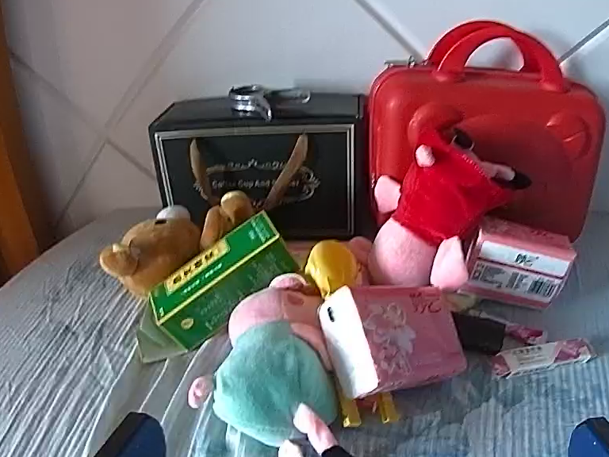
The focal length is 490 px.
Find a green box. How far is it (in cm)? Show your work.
Position in the image: (195, 301)
Endpoints: (160, 328), (282, 238)
Size in pixels = √((282 - 160)² + (328 - 238)²) = 152 px
Physical size ≈ 15.3 cm
Depth = focal length × physical size / size in pixels = 490 × 15.3 / 152 = 49.3 cm
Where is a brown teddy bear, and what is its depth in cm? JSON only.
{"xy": [168, 240], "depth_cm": 49.6}
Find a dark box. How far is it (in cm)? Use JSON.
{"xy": [243, 147], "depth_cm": 58.2}
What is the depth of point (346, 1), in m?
0.58
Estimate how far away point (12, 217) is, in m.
0.63
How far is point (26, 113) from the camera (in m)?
0.64
